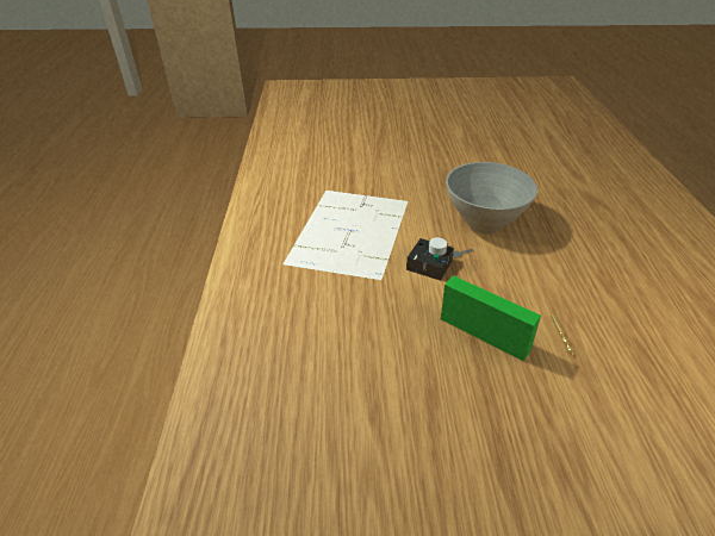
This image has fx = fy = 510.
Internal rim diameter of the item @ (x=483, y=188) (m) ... 0.189
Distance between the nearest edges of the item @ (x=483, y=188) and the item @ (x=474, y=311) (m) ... 0.205
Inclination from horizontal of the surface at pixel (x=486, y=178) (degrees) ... 64
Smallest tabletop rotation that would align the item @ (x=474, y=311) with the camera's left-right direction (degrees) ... 38
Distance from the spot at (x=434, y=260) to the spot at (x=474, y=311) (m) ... 0.176
